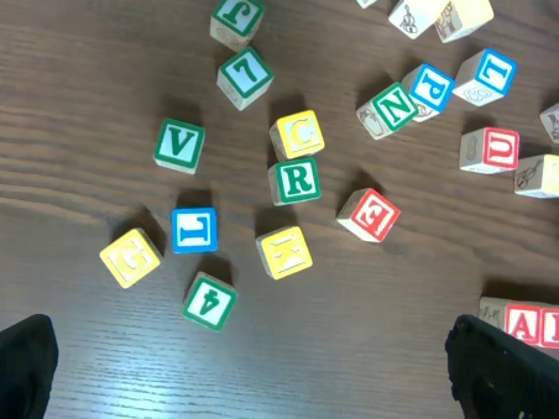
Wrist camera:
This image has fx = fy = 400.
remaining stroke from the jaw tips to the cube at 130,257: 15 cm
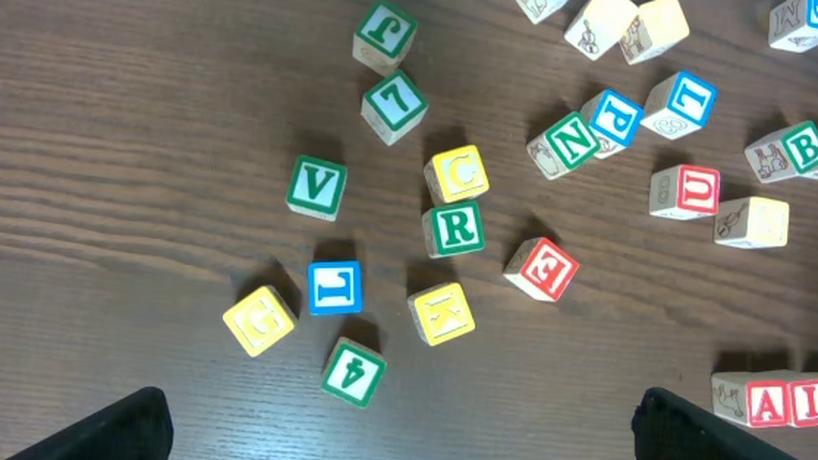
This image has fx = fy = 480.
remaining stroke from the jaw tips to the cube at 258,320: 15 cm
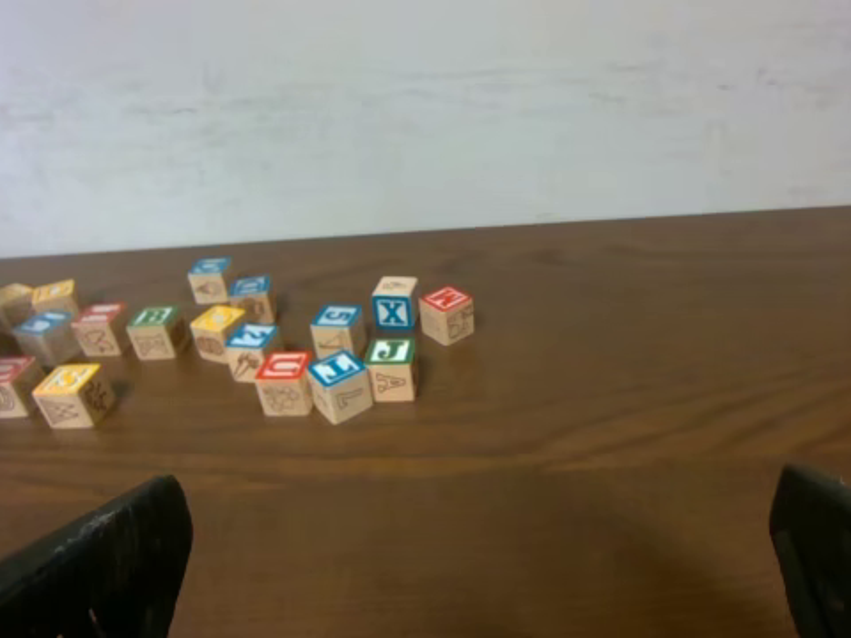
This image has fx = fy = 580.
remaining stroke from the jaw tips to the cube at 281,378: 24 cm
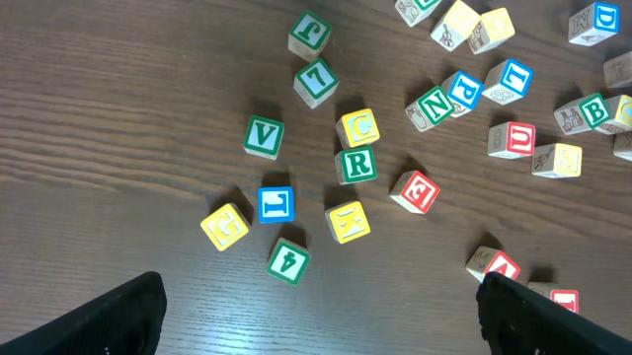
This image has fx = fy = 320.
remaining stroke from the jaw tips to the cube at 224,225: 15 cm
